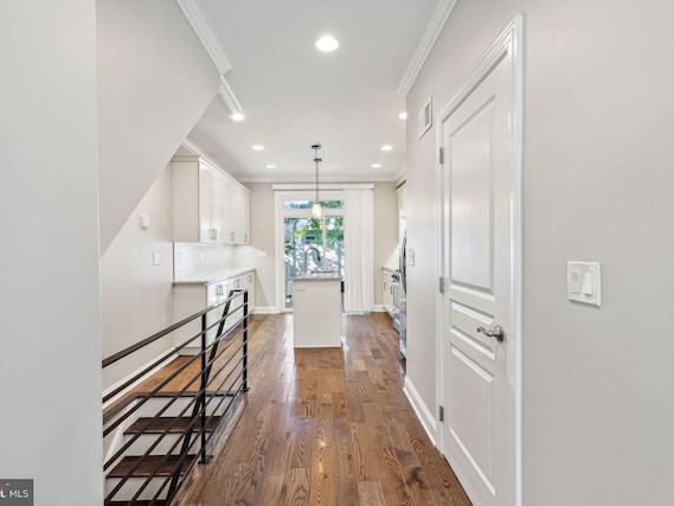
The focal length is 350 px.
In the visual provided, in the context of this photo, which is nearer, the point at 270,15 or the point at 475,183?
the point at 475,183

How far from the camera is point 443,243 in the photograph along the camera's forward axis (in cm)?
213

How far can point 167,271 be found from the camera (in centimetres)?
408

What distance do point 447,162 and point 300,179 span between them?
5058 millimetres

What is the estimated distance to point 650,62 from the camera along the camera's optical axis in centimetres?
80

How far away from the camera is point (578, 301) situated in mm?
1020

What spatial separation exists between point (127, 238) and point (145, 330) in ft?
3.22

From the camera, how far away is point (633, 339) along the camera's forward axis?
846 millimetres

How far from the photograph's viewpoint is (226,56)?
2568 millimetres

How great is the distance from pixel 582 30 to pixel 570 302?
0.78 m

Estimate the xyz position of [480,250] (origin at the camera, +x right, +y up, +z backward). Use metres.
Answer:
(0.67, 0.01, -1.63)

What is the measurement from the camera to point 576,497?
3.41ft

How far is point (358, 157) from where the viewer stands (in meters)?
5.45

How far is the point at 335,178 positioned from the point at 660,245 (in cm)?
628

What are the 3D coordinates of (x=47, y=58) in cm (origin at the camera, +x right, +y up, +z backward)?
(-52, 35, -61)

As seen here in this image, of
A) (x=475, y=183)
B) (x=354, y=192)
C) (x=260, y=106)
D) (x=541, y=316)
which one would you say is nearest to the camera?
(x=541, y=316)

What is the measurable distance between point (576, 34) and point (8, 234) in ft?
4.67

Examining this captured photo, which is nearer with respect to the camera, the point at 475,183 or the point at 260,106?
the point at 475,183

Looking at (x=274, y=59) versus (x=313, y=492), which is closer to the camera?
(x=313, y=492)

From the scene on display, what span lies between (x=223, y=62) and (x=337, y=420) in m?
2.82

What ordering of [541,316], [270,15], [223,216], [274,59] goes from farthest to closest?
[223,216], [274,59], [270,15], [541,316]

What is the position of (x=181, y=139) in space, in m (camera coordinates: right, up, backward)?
(-0.94, 0.69, -2.09)

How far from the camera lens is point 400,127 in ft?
13.7
